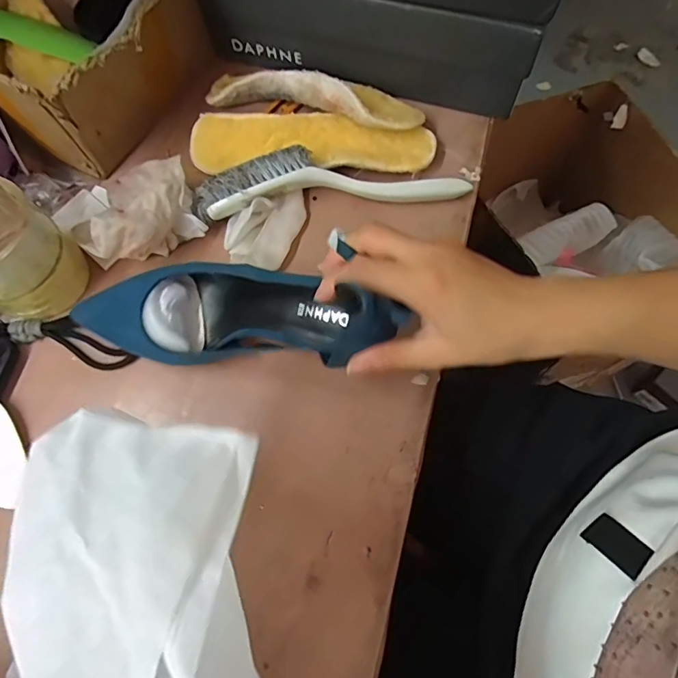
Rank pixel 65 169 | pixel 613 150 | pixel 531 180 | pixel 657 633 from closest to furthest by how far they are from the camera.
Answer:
1. pixel 657 633
2. pixel 65 169
3. pixel 613 150
4. pixel 531 180

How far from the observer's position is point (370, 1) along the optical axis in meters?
0.398

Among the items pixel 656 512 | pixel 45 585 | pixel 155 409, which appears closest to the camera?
pixel 45 585

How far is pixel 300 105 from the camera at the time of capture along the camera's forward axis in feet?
1.530

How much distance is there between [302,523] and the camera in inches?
14.00

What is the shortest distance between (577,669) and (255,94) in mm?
527

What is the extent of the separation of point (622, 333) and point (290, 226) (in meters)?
0.267

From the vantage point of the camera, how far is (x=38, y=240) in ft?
1.195

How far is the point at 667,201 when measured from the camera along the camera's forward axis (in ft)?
3.342

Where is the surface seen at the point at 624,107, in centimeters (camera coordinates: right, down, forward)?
(49.6, -40.2, 85.5)

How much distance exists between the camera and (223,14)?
45.8 cm

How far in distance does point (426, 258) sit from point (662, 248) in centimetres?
80.1

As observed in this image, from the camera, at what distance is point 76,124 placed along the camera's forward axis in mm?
406

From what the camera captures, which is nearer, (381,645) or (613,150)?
(381,645)

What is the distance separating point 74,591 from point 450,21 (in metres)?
0.445

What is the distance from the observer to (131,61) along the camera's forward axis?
15.58 inches

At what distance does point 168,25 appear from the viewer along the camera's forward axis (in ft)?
1.373

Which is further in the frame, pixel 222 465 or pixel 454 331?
pixel 454 331

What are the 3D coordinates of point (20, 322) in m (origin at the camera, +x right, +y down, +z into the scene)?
(-0.267, -0.014, 0.413)

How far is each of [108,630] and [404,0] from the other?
0.447 m

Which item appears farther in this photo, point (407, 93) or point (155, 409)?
point (407, 93)

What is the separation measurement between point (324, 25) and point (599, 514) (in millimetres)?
455

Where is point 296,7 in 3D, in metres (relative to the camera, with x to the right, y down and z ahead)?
(-0.037, -0.286, 0.425)
